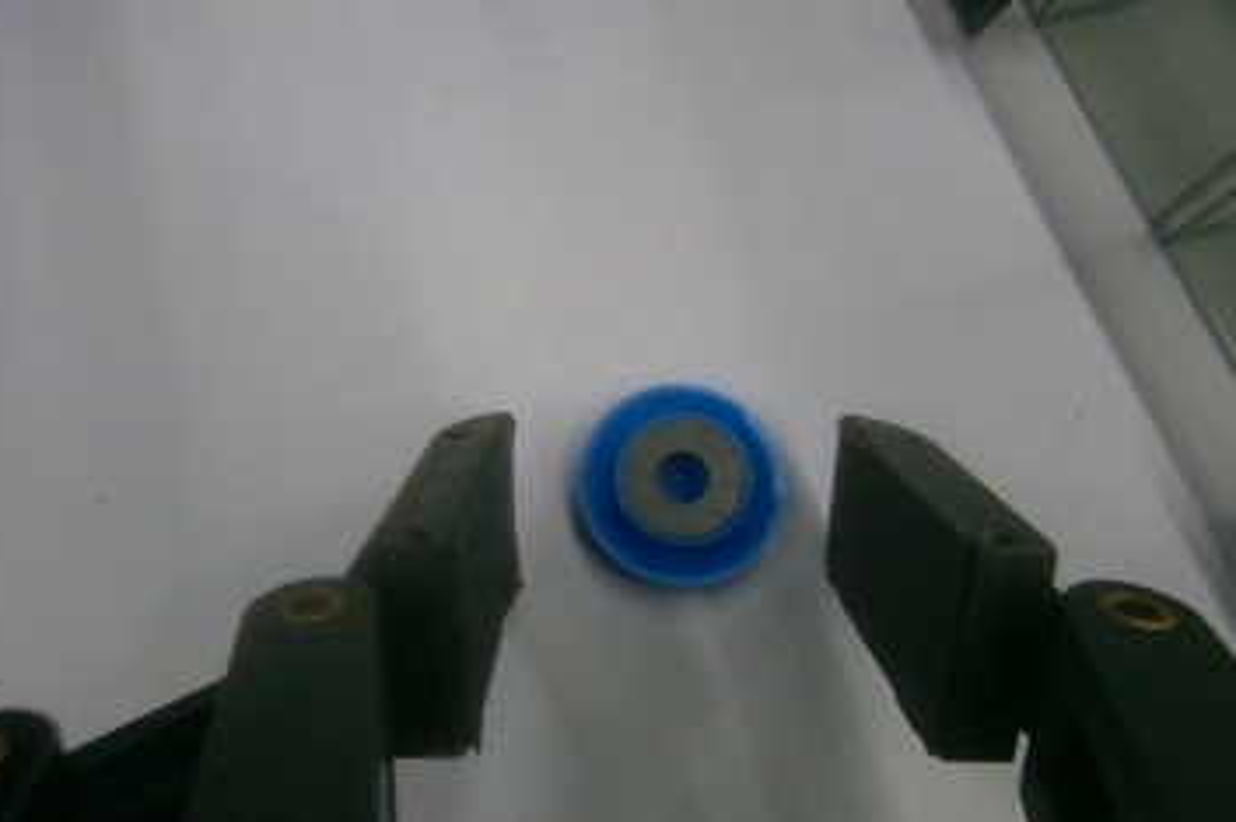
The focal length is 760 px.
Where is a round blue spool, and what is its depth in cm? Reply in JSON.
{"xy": [681, 561], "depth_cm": 10.9}
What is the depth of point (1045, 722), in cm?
6.5
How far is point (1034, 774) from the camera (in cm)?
6.5
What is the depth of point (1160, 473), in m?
0.118
